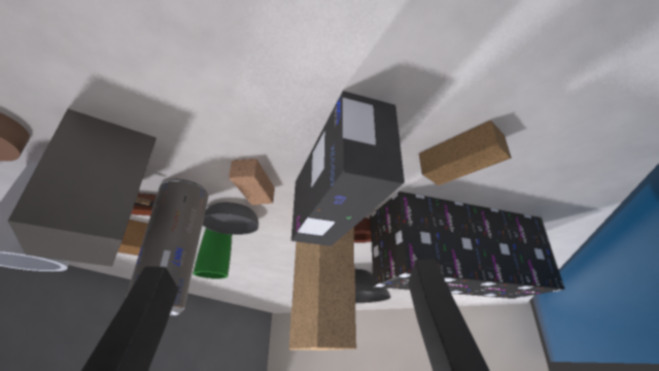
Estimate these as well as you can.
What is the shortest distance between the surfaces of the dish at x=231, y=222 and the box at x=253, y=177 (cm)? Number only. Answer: 4.1
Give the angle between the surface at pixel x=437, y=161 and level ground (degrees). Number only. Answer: 90
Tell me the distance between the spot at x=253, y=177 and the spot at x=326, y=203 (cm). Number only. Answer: 9.7
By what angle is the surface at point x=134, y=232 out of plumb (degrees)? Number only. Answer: 0
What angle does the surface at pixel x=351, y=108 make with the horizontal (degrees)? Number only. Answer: 90
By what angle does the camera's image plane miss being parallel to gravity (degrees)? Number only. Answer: 29
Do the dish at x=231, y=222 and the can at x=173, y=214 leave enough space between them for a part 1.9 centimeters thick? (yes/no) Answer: No
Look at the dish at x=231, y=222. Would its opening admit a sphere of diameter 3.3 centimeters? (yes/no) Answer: Yes
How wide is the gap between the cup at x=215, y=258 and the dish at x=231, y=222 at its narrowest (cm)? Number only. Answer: 1.0
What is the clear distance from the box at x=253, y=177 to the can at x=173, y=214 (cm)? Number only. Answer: 5.2
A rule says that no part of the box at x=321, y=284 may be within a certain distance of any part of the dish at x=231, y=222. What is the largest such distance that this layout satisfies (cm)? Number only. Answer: 5.8
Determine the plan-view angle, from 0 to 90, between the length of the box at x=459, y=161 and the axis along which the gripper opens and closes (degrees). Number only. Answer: 48
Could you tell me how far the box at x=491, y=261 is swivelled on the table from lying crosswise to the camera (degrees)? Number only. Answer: 19
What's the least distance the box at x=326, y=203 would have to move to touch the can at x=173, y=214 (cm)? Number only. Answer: 10.4
